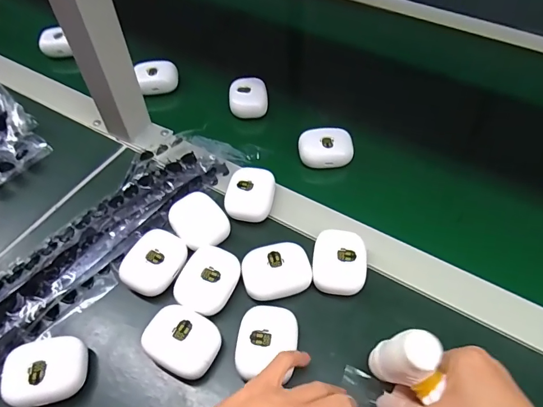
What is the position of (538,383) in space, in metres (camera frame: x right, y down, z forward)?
(0.207, 0.139, 0.313)

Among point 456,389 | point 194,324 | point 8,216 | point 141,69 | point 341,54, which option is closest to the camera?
point 456,389

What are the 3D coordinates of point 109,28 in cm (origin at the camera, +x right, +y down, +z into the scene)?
(-15.4, -16.7, 38.5)

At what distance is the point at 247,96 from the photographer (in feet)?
1.633

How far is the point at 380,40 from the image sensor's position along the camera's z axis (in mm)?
713

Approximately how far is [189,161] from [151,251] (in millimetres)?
118

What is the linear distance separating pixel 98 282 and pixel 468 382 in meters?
0.307

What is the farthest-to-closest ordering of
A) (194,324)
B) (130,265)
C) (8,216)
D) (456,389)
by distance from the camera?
(8,216) → (130,265) → (194,324) → (456,389)

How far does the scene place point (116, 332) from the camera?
1.137 feet

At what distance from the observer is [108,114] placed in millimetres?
454

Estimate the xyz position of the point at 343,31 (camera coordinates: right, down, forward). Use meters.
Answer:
(0.129, -0.307, 0.723)

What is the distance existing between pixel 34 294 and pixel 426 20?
0.692 meters

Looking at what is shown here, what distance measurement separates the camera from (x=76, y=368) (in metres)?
0.308

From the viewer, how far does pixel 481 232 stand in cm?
87.1

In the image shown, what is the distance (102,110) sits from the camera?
1.480 ft

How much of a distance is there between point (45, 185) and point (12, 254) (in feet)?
0.304

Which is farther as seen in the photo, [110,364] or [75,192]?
[75,192]

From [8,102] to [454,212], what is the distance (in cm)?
82.9

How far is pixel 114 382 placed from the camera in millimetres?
328

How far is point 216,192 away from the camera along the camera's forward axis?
1.418ft

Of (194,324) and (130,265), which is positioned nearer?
(194,324)

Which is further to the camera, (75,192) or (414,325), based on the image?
(75,192)

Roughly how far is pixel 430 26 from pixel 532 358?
0.574 m
